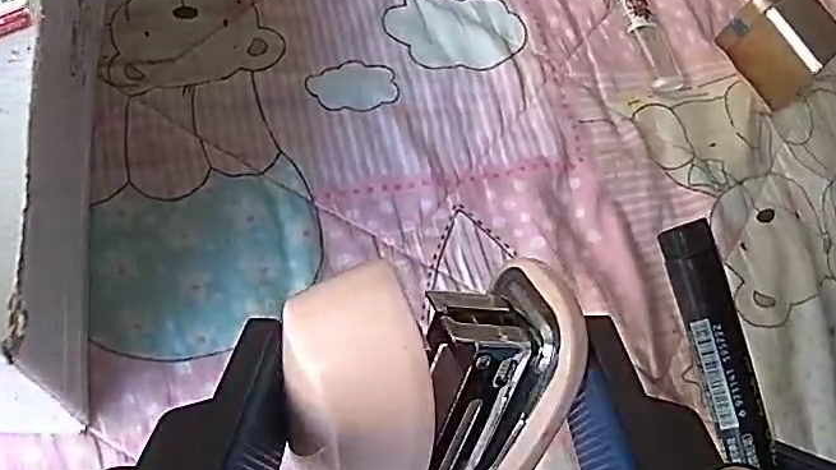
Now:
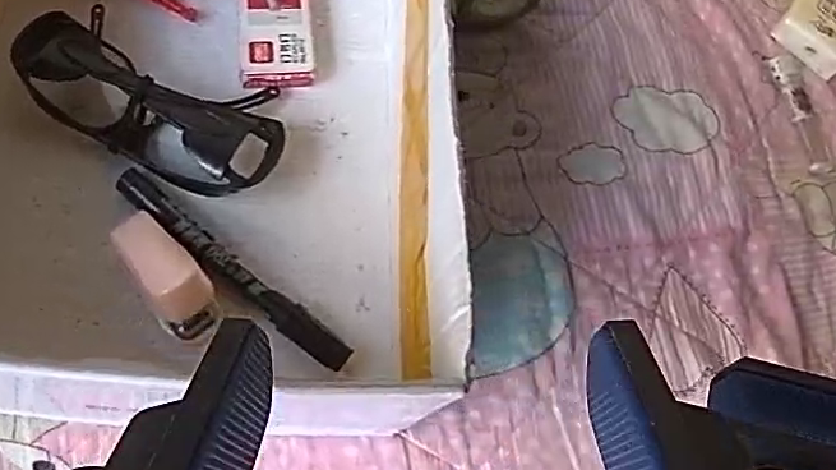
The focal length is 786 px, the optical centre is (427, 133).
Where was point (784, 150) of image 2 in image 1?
[618, 65]
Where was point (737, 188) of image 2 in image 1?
[551, 111]
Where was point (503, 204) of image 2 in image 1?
[229, 139]
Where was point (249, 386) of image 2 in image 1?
on the gripper
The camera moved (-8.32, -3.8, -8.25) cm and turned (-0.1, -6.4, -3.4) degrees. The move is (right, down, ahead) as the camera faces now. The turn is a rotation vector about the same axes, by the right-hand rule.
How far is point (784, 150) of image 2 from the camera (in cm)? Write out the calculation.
Match in image 1: (618, 65)
Lens distortion: too large to triangulate
Estimated depth ≈ 45.6 cm
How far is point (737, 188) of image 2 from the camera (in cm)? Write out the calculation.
Match in image 1: (551, 111)
Lens distortion: too large to triangulate
Estimated depth ≈ 42.9 cm
